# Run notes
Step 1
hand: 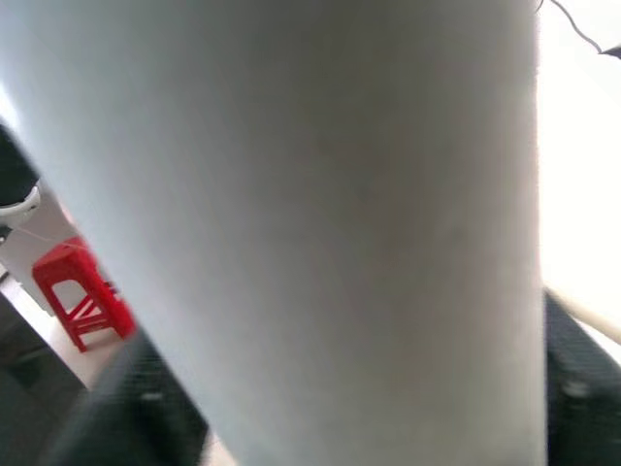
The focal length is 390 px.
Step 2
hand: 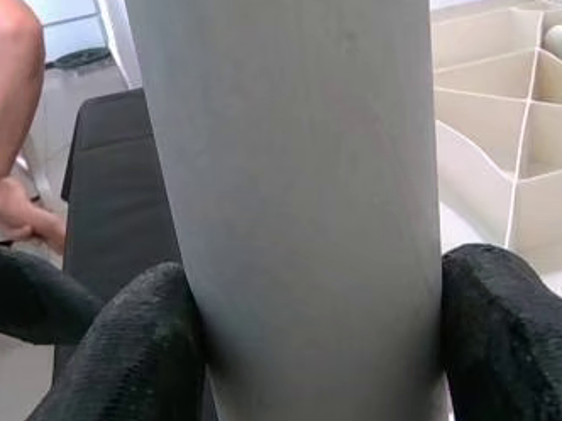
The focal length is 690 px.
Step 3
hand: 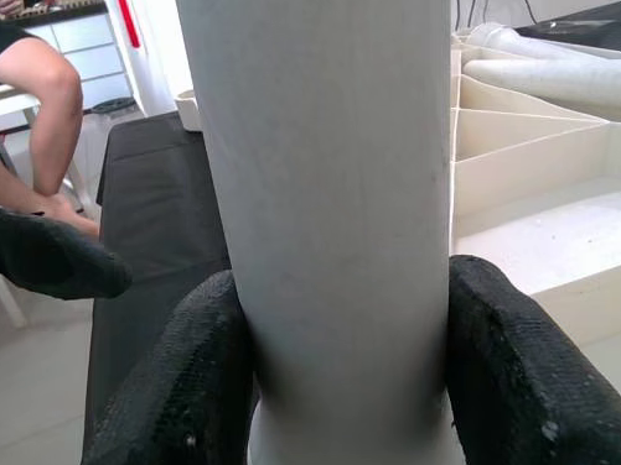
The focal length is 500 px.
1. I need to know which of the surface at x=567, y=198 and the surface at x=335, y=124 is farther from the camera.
surface at x=567, y=198
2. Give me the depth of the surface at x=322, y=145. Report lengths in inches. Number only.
2.4
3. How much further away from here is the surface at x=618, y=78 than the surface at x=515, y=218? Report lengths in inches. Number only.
2.5
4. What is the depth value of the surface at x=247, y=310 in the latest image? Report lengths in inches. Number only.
3.1
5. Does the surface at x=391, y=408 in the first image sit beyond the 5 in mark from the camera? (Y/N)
N
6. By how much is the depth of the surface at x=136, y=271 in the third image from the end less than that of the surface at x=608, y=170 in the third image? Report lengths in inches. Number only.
8.9
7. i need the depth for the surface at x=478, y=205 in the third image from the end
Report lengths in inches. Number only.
1.8
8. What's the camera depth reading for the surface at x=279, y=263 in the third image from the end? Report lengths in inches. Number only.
1.9
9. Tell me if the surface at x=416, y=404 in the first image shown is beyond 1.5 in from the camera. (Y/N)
Y
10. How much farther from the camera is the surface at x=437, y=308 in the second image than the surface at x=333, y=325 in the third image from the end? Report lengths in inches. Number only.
1.6
